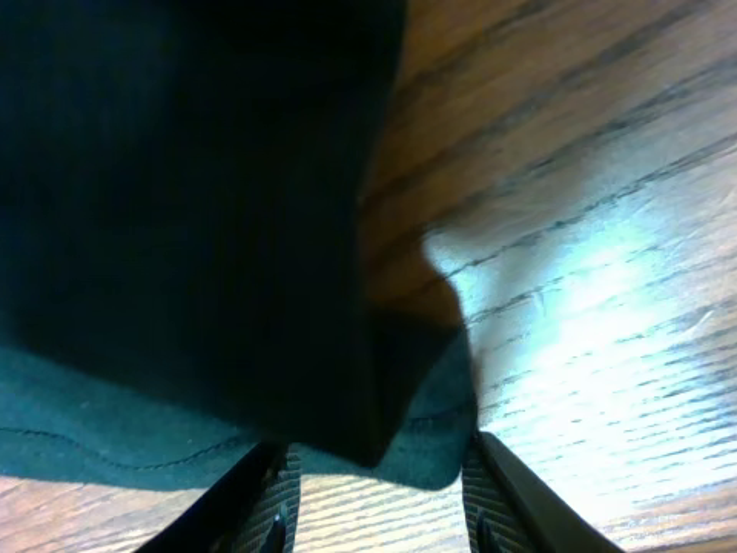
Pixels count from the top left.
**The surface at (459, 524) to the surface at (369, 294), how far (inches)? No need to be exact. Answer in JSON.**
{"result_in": 3}

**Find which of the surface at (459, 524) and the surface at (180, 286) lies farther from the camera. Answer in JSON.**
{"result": "surface at (459, 524)"}

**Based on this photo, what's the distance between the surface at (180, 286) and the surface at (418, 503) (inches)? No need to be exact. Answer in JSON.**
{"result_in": 3}

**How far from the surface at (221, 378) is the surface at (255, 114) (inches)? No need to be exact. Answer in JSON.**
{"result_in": 2}

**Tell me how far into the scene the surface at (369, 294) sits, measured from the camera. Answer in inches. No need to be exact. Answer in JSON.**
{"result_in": 3}

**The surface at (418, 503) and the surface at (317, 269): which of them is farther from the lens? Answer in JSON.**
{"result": "surface at (418, 503)"}

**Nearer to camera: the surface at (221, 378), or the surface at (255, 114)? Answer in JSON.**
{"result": "surface at (255, 114)"}

